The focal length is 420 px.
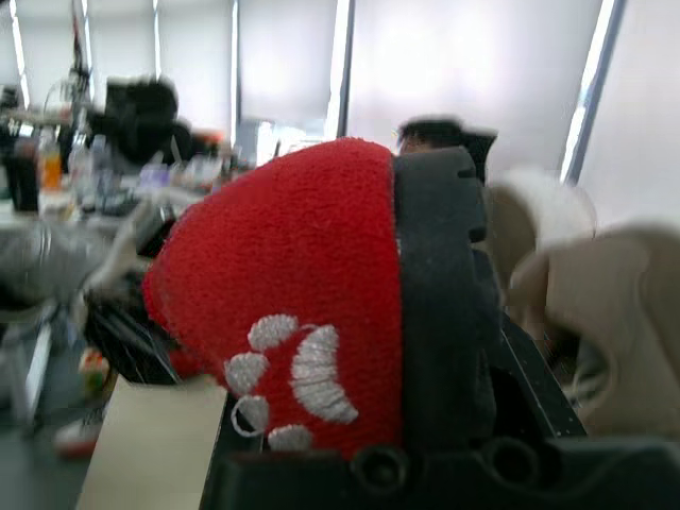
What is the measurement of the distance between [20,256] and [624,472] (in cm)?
40.0

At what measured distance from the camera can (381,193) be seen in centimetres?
6.2

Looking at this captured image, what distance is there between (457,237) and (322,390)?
0.031 m

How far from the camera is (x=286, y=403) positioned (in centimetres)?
6.1

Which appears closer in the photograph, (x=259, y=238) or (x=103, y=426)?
(x=259, y=238)

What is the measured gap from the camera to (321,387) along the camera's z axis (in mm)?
61

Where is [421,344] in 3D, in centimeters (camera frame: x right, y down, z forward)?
(1.2, 1.3, 6.4)

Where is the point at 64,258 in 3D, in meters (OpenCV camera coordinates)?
(-0.217, 0.001, 0.317)

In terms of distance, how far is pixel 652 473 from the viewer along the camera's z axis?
5.1 centimetres

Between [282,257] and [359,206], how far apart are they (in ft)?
0.044

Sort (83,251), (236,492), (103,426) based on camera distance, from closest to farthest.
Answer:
(236,492) < (83,251) < (103,426)

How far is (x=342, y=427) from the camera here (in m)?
0.063

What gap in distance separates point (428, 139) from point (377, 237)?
122.5 centimetres

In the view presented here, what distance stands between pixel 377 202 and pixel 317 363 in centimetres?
2.5

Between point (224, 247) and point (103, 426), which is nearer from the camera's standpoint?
point (224, 247)

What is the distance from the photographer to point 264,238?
0.061 m

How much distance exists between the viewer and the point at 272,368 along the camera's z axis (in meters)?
0.060

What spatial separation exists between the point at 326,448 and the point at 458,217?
40 millimetres

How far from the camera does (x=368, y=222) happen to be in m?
0.060

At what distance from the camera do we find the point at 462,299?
6.3 centimetres

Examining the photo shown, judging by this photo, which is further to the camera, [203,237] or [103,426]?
[103,426]

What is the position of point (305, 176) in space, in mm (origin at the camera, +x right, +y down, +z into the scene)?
(-6, -12, 64)

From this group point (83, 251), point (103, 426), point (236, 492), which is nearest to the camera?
point (236, 492)
